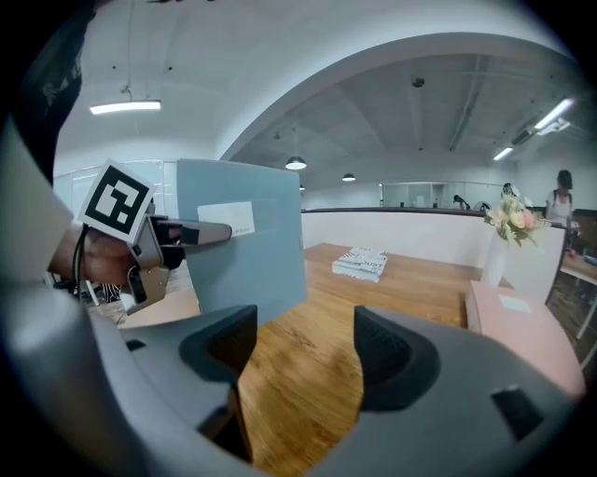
Depth to the surface at (327, 135), please.

151.2 in

Depth to the surface at (322, 331), please.

9.8 in

Depth to the surface at (315, 342), please.

8.8 in

Depth to the surface at (315, 271), please.

20.7 in

Depth to the surface at (366, 113), please.

106.5 in

Depth to the surface at (380, 283), please.

16.0 in

How far away from the viewer does the surface at (229, 300) sit?

8.5 in

Can you measure the surface at (229, 300) to the surface at (322, 331)?

7.4 in

